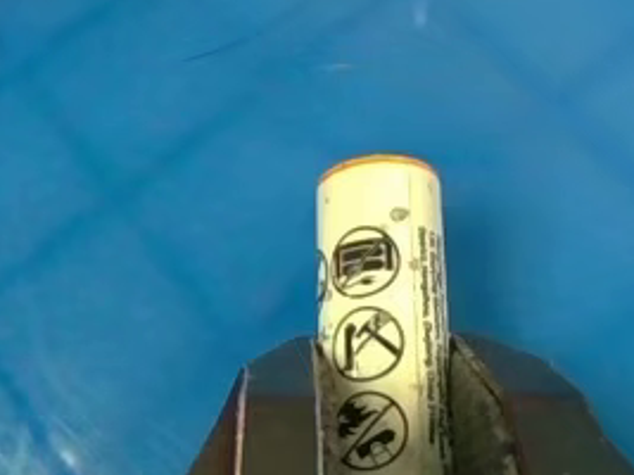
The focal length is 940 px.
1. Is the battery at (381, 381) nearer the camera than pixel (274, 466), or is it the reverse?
Should be pixel (274, 466).
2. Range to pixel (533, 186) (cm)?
Estimated at 12.1 centimeters.
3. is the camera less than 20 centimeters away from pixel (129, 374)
Yes.
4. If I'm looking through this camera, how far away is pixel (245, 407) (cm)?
Estimated at 8.2 centimeters.
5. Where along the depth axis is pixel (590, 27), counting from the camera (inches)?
About 5.2 inches from the camera.
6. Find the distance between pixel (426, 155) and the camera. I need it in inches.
I'd estimate 4.9 inches.
